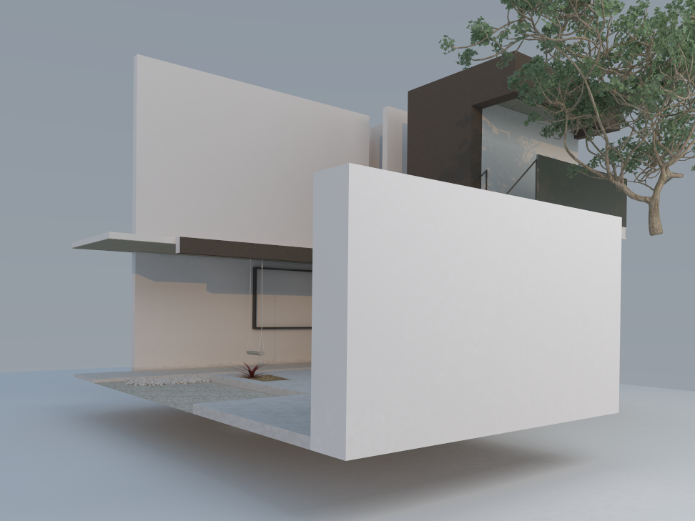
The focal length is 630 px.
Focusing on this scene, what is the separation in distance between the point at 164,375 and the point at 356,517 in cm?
619

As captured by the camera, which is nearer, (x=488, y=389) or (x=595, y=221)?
(x=488, y=389)

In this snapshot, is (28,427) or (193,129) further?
(193,129)

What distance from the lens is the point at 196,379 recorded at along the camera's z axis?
10.4 metres

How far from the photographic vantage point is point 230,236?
507 inches

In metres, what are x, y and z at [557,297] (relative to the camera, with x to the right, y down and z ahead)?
(2.26, 0.40, 6.77)

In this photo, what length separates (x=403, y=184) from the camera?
5429mm

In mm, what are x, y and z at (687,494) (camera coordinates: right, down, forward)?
(3470, 2378, 6237)

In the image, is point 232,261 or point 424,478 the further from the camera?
point 232,261

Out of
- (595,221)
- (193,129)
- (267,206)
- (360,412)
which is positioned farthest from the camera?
(267,206)

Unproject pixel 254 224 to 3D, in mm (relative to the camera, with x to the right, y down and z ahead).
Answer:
(-1924, -735, 13255)

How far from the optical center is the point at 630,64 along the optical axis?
28.6 feet

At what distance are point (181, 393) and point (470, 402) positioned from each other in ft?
15.2

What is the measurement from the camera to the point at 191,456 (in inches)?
303

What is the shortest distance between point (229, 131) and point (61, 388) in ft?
23.0

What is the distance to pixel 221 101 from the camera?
1296cm

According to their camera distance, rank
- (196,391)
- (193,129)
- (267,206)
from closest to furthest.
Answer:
(196,391) < (193,129) < (267,206)

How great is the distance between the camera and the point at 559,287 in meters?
6.80

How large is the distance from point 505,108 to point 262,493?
9.51m

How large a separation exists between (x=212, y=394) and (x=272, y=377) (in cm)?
126

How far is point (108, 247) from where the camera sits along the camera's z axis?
430 inches

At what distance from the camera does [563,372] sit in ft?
22.3

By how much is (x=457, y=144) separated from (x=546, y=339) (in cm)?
663
